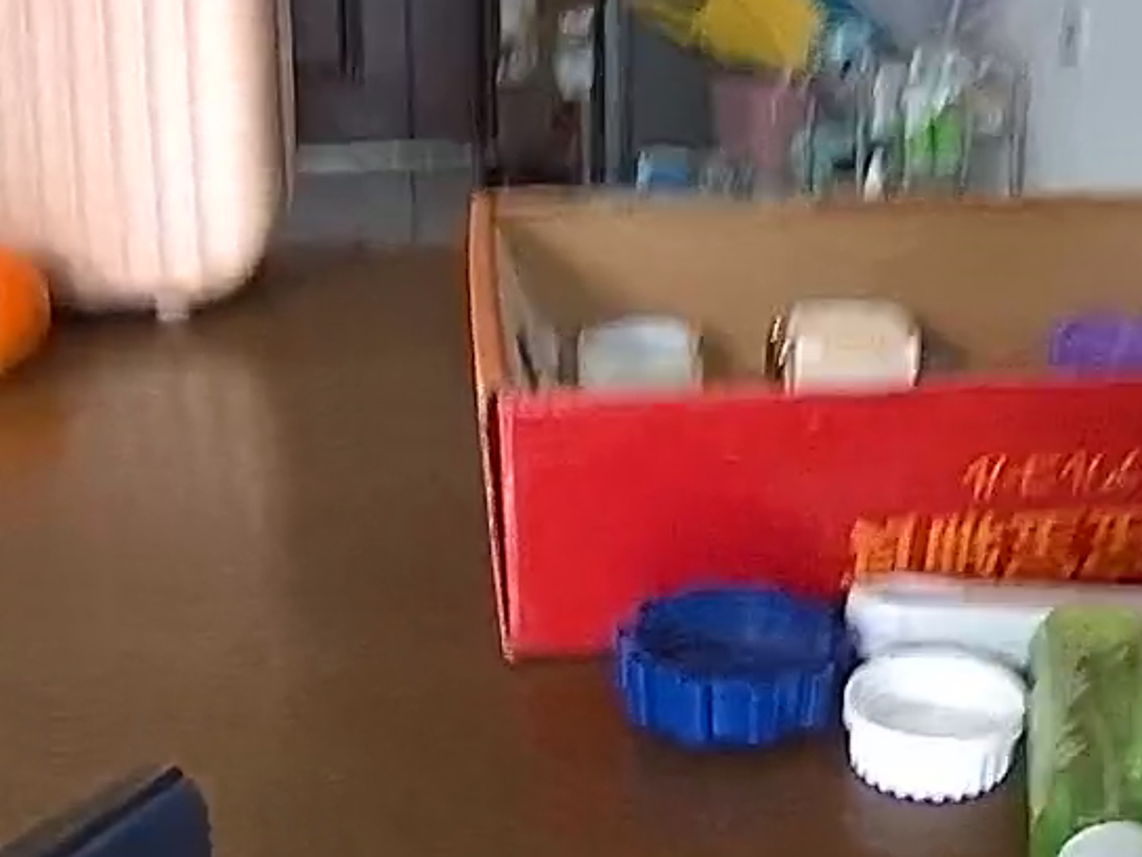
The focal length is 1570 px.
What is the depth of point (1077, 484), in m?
0.392
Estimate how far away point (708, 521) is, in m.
0.381
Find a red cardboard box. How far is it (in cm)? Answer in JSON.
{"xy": [1017, 496], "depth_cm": 39.1}
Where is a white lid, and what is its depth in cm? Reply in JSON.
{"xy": [933, 721], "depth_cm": 34.3}
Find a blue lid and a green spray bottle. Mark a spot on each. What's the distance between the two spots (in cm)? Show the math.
Blue lid: at (733, 664), depth ~ 35.8 cm
Green spray bottle: at (1111, 801), depth ~ 28.6 cm
Offset across the image ~ 7.3 cm
Depth offset = 35.8 - 28.6 = 7.2 cm
Straight-line distance = sqrt(offset across the image**2 + depth offset**2) = sqrt(7.3**2 + 7.2**2) = 10.3 cm
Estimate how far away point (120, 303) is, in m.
0.662
